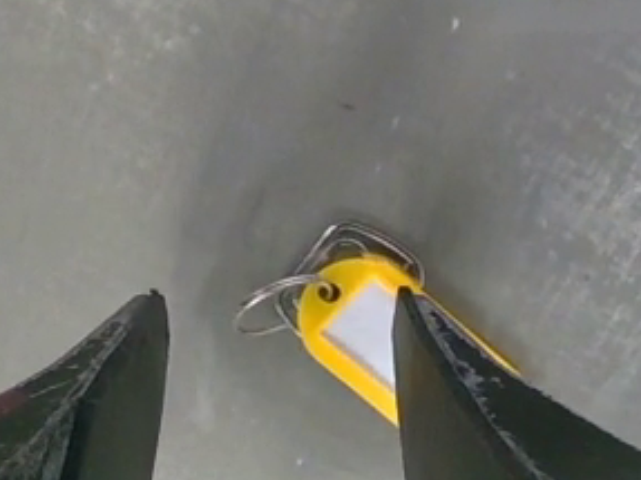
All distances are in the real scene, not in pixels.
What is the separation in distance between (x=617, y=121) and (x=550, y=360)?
0.044 m

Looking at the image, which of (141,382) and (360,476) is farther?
(360,476)

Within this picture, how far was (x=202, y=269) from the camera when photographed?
16.1 centimetres

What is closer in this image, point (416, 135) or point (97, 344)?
point (97, 344)

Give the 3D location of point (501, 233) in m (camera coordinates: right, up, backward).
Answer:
(0.031, 0.001, -0.153)

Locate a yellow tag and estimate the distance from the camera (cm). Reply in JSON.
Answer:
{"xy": [358, 331], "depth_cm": 15.7}

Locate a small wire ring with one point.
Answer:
(336, 248)

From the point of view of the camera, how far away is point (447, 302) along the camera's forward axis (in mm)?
158

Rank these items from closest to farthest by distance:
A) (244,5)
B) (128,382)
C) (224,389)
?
(128,382) → (244,5) → (224,389)

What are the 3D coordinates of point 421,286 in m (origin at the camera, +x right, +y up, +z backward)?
(0.018, -0.008, -0.157)

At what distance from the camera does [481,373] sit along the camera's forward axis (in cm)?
10.8

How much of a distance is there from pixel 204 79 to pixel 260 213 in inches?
1.01

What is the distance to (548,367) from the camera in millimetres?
160

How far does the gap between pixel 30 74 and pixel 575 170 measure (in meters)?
0.096

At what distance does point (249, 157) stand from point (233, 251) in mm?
18

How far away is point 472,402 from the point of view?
9.9 cm

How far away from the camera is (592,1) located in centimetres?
13.9

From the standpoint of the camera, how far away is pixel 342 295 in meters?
0.156

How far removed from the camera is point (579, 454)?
8.5 centimetres
